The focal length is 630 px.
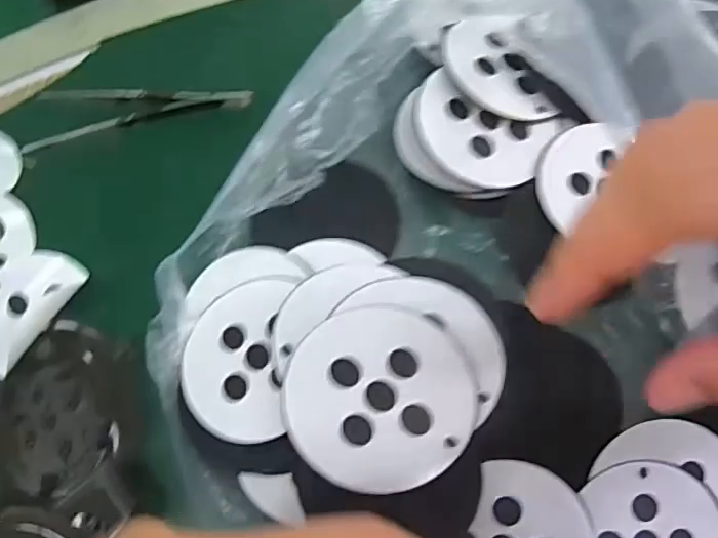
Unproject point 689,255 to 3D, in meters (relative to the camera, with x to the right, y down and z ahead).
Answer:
(0.136, -0.006, 0.237)

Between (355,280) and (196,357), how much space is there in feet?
0.223

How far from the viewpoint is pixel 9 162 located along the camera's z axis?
298 mm

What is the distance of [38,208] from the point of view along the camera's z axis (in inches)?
11.29

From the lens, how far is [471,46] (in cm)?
26.6

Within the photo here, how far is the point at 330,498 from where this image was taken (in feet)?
0.662

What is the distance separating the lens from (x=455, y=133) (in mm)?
259

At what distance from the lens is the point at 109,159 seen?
0.291m

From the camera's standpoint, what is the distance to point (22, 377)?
0.822ft

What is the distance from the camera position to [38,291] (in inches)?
10.39

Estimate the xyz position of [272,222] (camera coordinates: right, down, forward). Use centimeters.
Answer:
(-3.8, -2.0, 27.1)

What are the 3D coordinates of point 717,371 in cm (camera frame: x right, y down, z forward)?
(7.8, 2.3, 12.1)

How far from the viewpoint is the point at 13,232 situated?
0.282m
